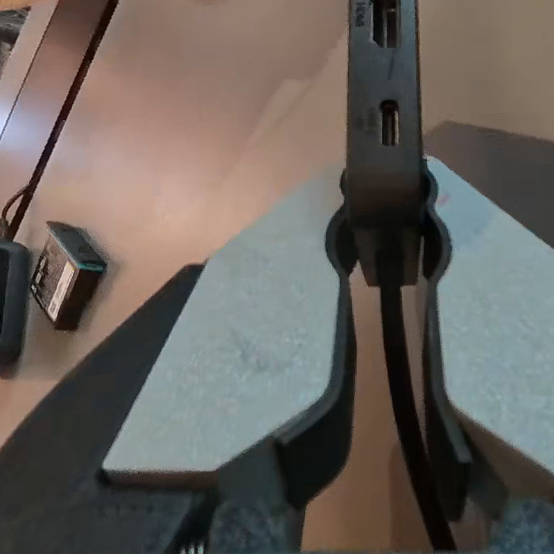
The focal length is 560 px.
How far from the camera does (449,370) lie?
7.5 cm

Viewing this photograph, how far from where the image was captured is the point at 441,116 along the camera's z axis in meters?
0.159

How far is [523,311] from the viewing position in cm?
8.1

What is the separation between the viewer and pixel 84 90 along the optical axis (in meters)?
0.375

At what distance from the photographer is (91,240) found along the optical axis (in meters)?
0.326

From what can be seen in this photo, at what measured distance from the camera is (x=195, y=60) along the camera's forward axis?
0.279 meters

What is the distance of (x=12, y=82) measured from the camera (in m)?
0.494
